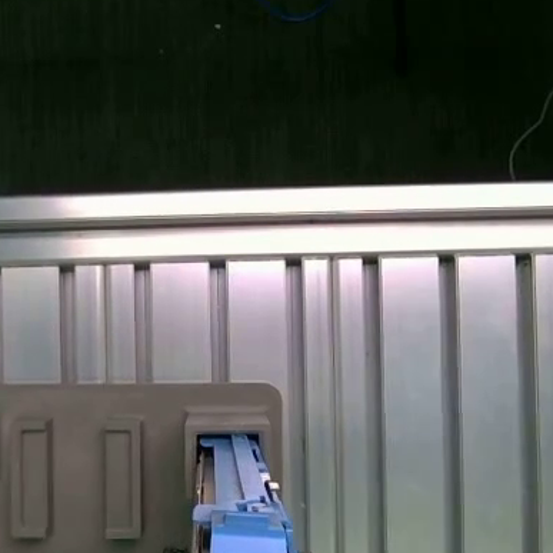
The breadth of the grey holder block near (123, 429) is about 2 cm.
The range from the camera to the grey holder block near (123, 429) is 28 cm.
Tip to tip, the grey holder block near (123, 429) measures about 6 cm.
